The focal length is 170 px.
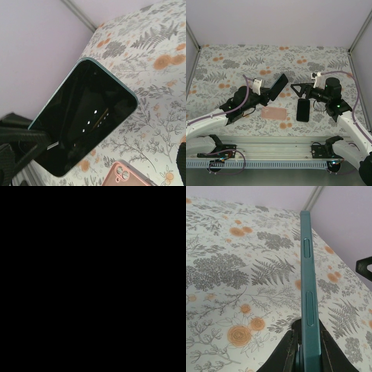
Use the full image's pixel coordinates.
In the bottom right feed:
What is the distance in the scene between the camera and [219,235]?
45.9 centimetres

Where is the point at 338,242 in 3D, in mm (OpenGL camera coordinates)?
(260, 163, -709)

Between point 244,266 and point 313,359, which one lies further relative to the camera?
point 244,266

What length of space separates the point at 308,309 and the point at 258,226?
0.53 meters

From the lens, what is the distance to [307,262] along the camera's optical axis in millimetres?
96

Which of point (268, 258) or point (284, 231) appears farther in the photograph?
point (284, 231)

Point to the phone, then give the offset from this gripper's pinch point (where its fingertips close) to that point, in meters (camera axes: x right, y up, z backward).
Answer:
(308,283), offset (-0.001, 0.032, 0.006)

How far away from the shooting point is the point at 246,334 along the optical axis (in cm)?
30.9

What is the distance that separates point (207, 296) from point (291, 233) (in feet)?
1.31

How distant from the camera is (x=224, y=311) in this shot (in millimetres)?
324

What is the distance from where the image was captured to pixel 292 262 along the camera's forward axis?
509 mm

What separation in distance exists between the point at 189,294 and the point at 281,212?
53.1 centimetres

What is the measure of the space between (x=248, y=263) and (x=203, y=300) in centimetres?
14.4

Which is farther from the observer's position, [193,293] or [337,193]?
[337,193]

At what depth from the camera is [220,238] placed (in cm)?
45.1

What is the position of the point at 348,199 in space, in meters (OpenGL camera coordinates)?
(0.280, 0.322, -0.641)

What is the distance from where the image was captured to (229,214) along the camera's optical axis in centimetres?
54.3

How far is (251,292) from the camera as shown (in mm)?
376
